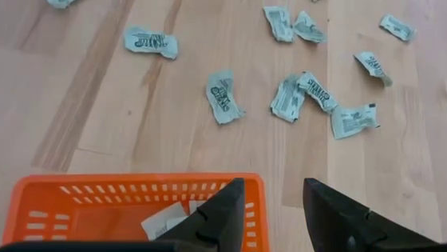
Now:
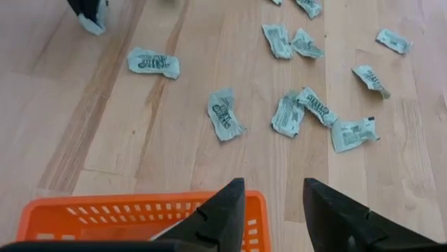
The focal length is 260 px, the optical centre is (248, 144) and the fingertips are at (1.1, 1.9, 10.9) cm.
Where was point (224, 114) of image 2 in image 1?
[222, 97]
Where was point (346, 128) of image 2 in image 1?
[346, 114]
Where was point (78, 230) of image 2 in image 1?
[72, 209]
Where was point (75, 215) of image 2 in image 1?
[69, 194]
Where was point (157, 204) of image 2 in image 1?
[153, 185]
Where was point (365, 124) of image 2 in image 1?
[365, 111]
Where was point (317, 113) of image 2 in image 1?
[317, 98]
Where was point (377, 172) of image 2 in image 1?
[376, 159]
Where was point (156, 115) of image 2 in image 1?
[152, 96]
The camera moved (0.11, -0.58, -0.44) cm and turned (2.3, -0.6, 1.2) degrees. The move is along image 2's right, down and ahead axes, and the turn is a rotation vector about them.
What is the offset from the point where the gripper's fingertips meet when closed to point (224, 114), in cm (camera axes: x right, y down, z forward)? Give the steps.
Match in image 1: (222, 97)
Lens distortion: small
Without the rotation = (222, 97) rotated by (-2.3, 0.6, -1.2) degrees = (224, 108)
Shift in y = 108 - 114 = -6 px, too small to triangulate
Estimated depth ≈ 26.8 cm
Right of the camera = (x - centre x) × depth / focal length = (224 - 248) × 26.8 / 260 = -2.5 cm
Down from the camera = (y - centre y) × depth / focal length = (114 - 144) × 26.8 / 260 = -3.1 cm
From the fingertips = (right, down, depth) - fingertips = (-2.5, -3.1, 26.8) - (1.1, 1.9, 10.9) = (-3.6, -5.0, 15.9) cm
If I closed now, would that point be between the fingertips? no
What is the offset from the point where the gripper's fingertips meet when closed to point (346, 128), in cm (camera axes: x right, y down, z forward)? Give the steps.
Match in image 1: (346, 114)
Lens distortion: small
Without the rotation = (346, 114) rotated by (-2.3, 0.6, -1.2) degrees = (348, 122)
Shift in y = 122 - 128 = -6 px, too small to triangulate
Estimated depth ≈ 29.7 cm
Right of the camera = (x - centre x) × depth / focal length = (346 - 248) × 29.7 / 260 = 11.2 cm
Down from the camera = (y - centre y) × depth / focal length = (128 - 144) × 29.7 / 260 = -1.8 cm
From the fingertips = (right, down, depth) - fingertips = (11.2, -1.8, 29.7) - (1.1, 1.9, 10.9) = (10.1, -3.7, 18.8) cm
If I closed now, would that point be between the fingertips? no
